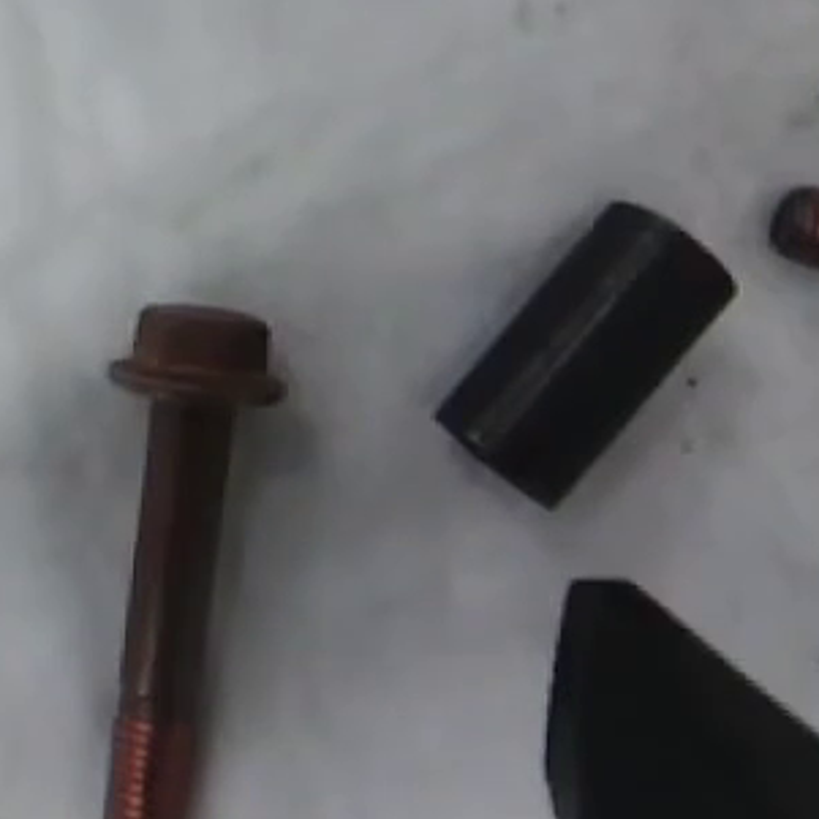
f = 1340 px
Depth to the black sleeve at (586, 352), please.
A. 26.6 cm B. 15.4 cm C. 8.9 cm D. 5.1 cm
B. 15.4 cm
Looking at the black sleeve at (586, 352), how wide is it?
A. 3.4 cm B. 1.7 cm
B. 1.7 cm
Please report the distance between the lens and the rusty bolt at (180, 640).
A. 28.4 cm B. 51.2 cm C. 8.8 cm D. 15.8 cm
D. 15.8 cm
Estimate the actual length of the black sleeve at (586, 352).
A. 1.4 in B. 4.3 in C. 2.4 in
A. 1.4 in
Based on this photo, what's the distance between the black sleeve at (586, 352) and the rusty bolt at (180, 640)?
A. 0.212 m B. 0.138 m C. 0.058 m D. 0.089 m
C. 0.058 m
